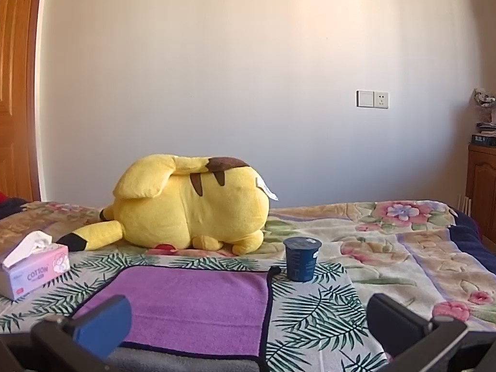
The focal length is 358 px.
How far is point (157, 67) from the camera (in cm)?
165.5
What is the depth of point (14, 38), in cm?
144.1
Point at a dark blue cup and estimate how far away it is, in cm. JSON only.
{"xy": [301, 259], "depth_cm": 58.4}
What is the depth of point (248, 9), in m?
1.550
